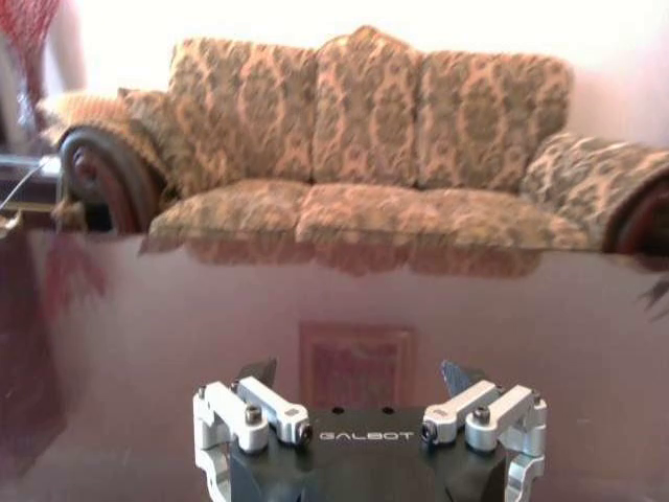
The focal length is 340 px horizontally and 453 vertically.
Given point (x=13, y=350) and point (x=448, y=164), the farther one from the lens is point (x=448, y=164).
Point (x=230, y=129) lies at roughly 170.5 cm from the camera.
Point (x=356, y=363) sits 45.2 cm from the camera.
Between point (x=240, y=160) and point (x=51, y=366), the one lying at greater depth is point (x=240, y=160).
In this image, the depth of point (x=368, y=256) is roughly 78.7 cm.
The distance separating point (x=448, y=164) and point (x=368, y=256) is roughly 110.0 cm.
